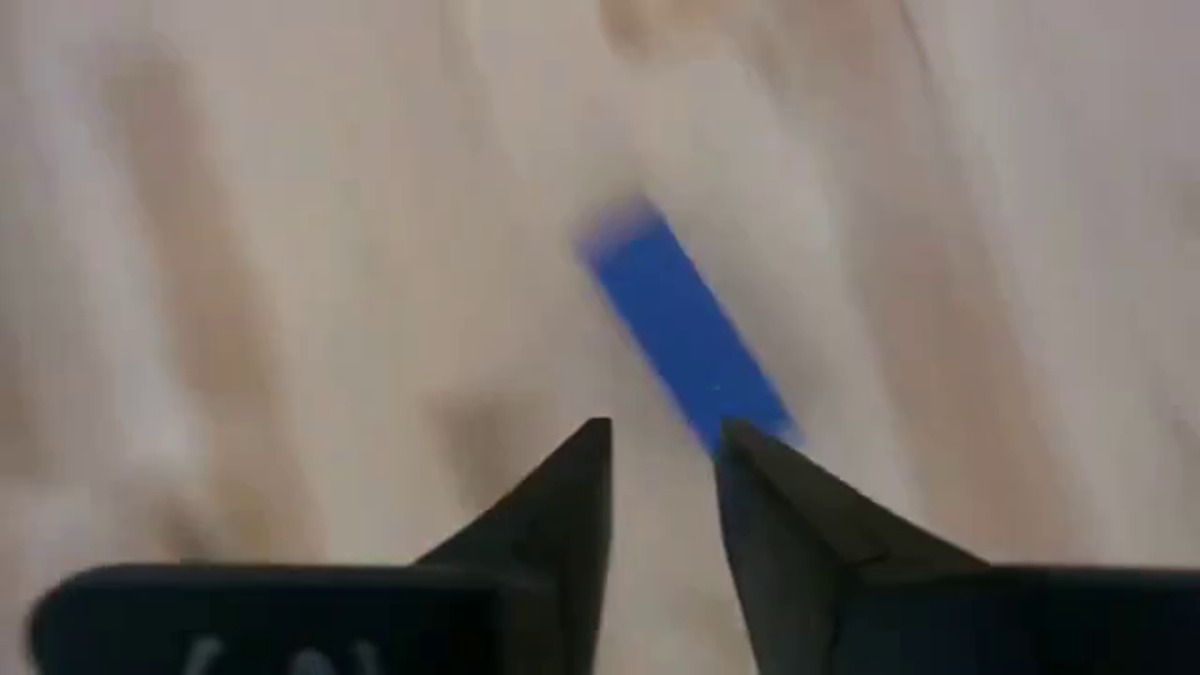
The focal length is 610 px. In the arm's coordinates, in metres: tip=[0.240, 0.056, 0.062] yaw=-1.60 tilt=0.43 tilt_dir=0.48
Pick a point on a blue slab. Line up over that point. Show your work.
Blue slab: at (685, 347)
Going straight down, the gripper lands at: (696, 405)
Gap right in the image ≈ -0.004 m
Gap up in the image ≈ 0.018 m
Image right, in the arm's axes = (cos(yaw), sin(yaw)) = (cos(-1.60), sin(-1.60)) = (-0.029, -1.000)
Image up, in the arm's axes = (-sin(yaw), cos(yaw)) = (1.000, -0.029)
Move = gap right * image right + gap up * image up = -0.004 * (-0.029, -1.000) + 0.018 * (1.000, -0.029) = (0.018, 0.003) m
Goal = tip + move = (0.240, 0.056) + (0.018, 0.003) = (0.258, 0.059) m
Distance to move = sqrt(0.018^2 + 0.003^2) = 0.018 m
Lined up before the move (within 0.02 m)? 0.018 < 0.02, so yes
